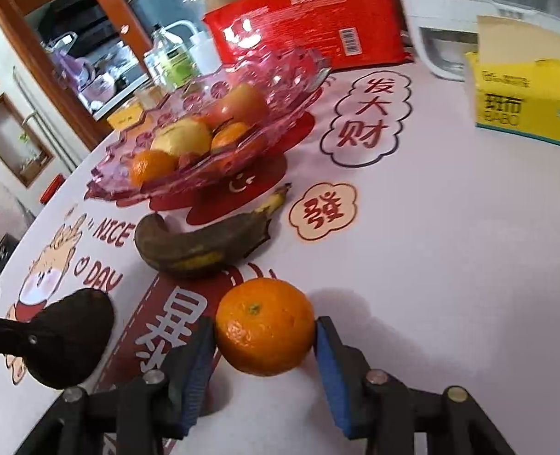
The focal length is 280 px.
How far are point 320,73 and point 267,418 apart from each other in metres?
0.233

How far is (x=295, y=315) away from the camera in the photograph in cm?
10.8

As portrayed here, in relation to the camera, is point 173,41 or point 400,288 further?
point 173,41

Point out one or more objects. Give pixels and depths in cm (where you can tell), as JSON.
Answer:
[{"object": "pink glass fruit bowl", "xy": [295, 76]}, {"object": "white printed cloth", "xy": [447, 255], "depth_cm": 14.4}, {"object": "white appliance", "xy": [488, 7]}, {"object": "blackened banana", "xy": [203, 241], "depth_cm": 17.9}, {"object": "yellow tissue box", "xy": [532, 113]}]

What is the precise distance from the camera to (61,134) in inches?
47.51

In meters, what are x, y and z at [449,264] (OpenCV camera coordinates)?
(0.098, 0.020, 0.140)

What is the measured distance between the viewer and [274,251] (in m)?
0.191

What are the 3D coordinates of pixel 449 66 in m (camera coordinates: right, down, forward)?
(0.209, -0.201, 0.257)

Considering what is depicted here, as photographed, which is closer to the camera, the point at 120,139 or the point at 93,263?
the point at 93,263

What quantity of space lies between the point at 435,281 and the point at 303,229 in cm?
9.5

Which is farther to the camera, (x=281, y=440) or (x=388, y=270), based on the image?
(x=388, y=270)

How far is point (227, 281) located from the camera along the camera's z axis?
0.187m

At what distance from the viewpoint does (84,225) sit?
345 mm

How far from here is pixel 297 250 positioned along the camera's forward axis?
0.606ft

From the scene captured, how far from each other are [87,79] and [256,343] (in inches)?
75.31

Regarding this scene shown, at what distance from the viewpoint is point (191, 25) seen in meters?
0.439

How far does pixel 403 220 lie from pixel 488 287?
0.229 ft

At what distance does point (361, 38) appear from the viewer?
1.039 feet
